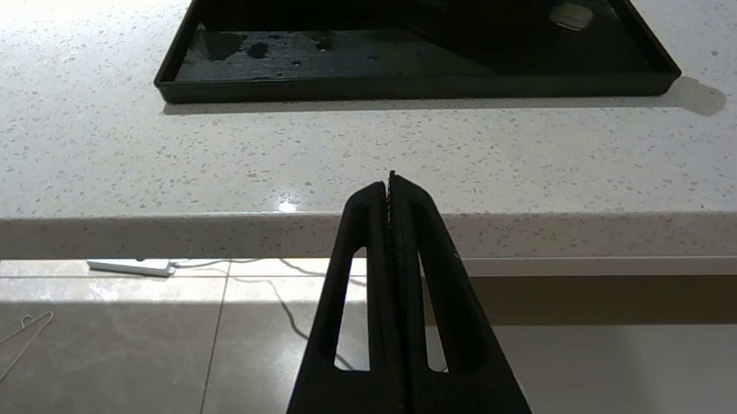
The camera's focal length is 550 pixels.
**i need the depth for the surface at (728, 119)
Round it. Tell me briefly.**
The surface at (728, 119) has a depth from the camera of 35 centimeters.

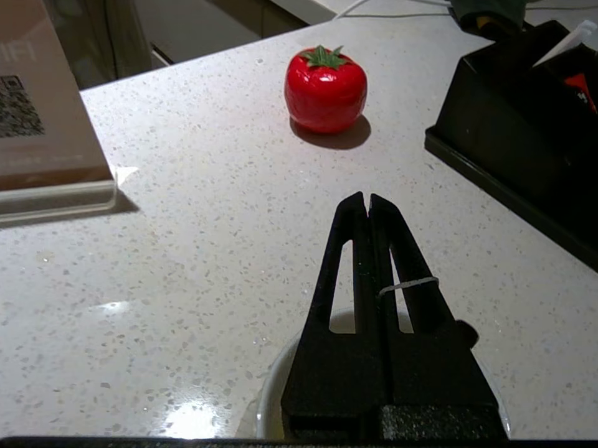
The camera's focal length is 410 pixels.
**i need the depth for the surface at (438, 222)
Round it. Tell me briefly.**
The surface at (438, 222) has a depth from the camera of 33 centimeters.

